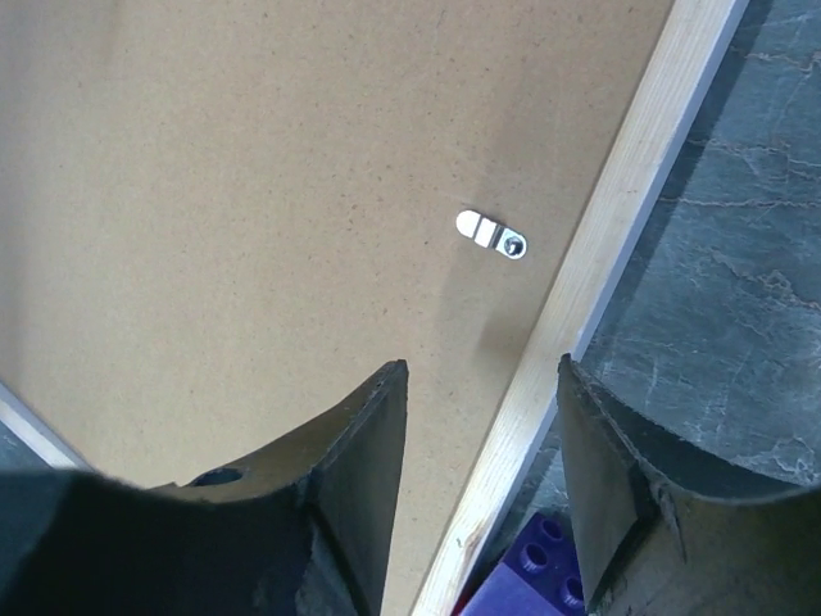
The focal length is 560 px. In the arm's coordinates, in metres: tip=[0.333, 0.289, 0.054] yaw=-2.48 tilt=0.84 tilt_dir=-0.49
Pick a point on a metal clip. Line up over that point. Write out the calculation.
Metal clip: pixel (490, 234)
Spot straight below the gripper: (518, 351)
Offset right in the picture ≈ -0.010 m
Offset up in the picture ≈ 0.037 m
Picture right, in the arm's axes = (cos(yaw), sin(yaw)) = (cos(-2.48), sin(-2.48)) = (-0.789, -0.614)
Picture up, in the arm's axes = (-sin(yaw), cos(yaw)) = (0.614, -0.789)
Move = offset right · picture right + offset up · picture up = -0.010 · (-0.789, -0.614) + 0.037 · (0.614, -0.789) = (0.031, -0.023) m
New position = tip + move = (0.333, 0.289) + (0.031, -0.023) = (0.364, 0.266) m
Distance to move = √(0.031² + (-0.023)²) = 0.039 m
Lined up before moving (within 0.02 m)? 0.039 ≥ 0.02, so no
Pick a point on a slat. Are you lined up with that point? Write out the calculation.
Slat: pixel (626, 180)
Spot straight below the gripper: (518, 351)
Offset right in the picture ≈ 0.033 m
Offset up in the picture ≈ 0.052 m
Picture right, in the arm's axes = (cos(yaw), sin(yaw)) = (cos(-2.48), sin(-2.48)) = (-0.789, -0.614)
Picture up, in the arm's axes = (-sin(yaw), cos(yaw)) = (0.614, -0.789)
Move = offset right · picture right + offset up · picture up = 0.033 · (-0.789, -0.614) + 0.052 · (0.614, -0.789) = (0.006, -0.061) m
New position = tip + move = (0.333, 0.289) + (0.006, -0.061) = (0.339, 0.228) m
Distance to move = √(0.006² + (-0.061)²) = 0.061 m
Lined up (within 0.02 m)? 0.061 ≥ 0.02, so no
